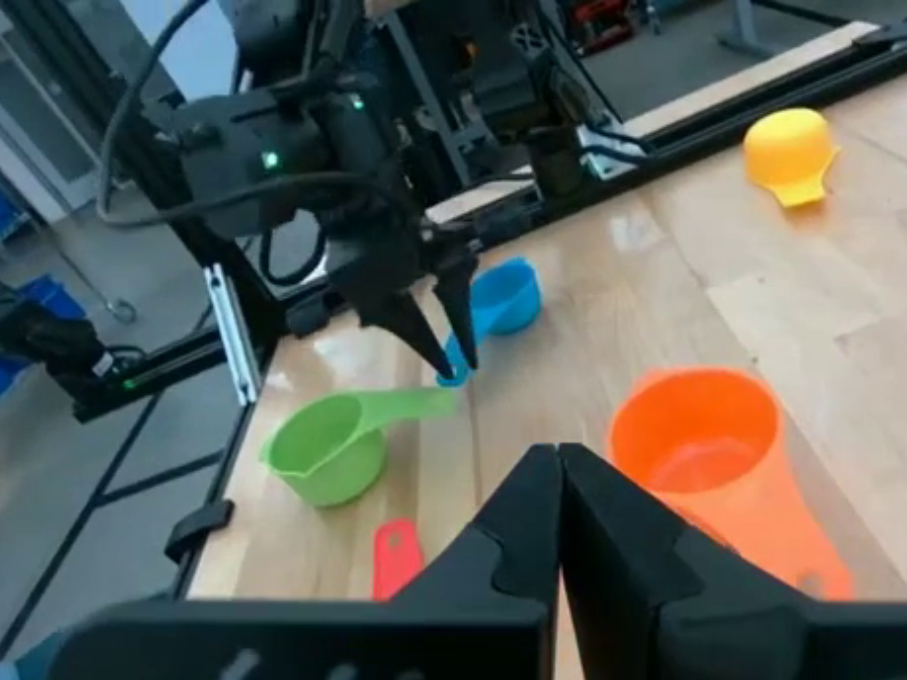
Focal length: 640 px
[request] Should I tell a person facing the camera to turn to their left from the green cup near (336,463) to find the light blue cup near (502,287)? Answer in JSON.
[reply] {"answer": "yes"}
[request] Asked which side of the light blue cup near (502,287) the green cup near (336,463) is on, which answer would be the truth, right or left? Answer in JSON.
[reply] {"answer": "left"}
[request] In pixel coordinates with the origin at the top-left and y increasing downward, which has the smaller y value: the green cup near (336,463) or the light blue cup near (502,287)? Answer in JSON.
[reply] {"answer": "the light blue cup"}
